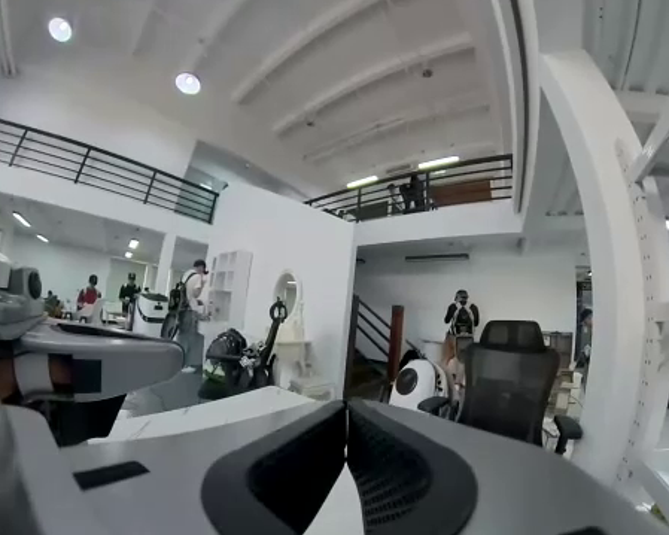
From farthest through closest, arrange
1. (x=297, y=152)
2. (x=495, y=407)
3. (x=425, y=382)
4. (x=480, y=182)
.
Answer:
1. (x=297, y=152)
2. (x=480, y=182)
3. (x=425, y=382)
4. (x=495, y=407)

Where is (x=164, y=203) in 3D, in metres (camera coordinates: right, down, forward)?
(-3.696, -1.456, 4.301)

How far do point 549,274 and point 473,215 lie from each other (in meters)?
1.79

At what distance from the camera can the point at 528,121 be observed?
1248 mm

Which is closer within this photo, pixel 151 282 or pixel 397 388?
pixel 397 388

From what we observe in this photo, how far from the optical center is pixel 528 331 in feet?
3.08

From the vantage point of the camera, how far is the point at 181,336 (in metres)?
2.85

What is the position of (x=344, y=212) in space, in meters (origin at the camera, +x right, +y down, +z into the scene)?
(0.208, -1.139, 4.619)

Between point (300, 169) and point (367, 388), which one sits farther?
point (300, 169)

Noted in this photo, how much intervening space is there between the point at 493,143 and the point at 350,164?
14.027 ft

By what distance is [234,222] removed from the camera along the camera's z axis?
4.01 meters

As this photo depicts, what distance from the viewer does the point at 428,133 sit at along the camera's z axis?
5.32 metres

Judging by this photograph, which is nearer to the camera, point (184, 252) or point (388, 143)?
point (184, 252)

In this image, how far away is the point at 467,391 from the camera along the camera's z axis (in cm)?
99.1

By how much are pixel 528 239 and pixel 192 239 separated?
6209 millimetres

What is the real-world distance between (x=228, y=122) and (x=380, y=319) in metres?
6.07

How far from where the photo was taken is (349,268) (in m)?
2.25

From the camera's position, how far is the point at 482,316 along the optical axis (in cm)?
336.8

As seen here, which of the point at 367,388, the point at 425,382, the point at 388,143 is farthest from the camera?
the point at 388,143

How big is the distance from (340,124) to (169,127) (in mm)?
4226

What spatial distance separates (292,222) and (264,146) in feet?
14.52

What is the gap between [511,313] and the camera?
10.124 feet

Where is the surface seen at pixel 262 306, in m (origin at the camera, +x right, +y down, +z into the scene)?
(-0.969, 0.512, 2.959)
